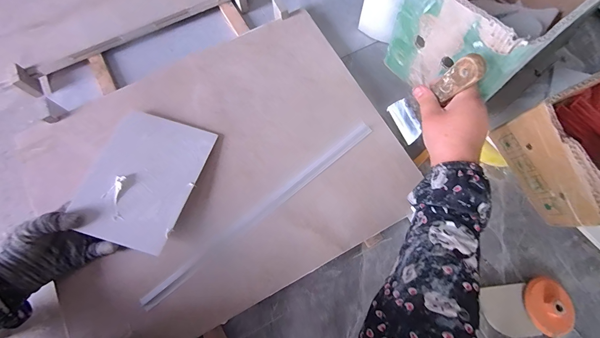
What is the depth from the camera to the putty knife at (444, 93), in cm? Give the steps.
Opposite edges: (397, 127), (486, 67)
Actual span parallel to the image plane ≈ 14.7 cm
Span in pixels = √((486 − 397)² + (127 − 67)²) = 107 px
Focal length ≈ 290 px
Distance from the camera = focal length × actual span / span in pixels = 290 × 14.7 / 107 = 39.8 cm
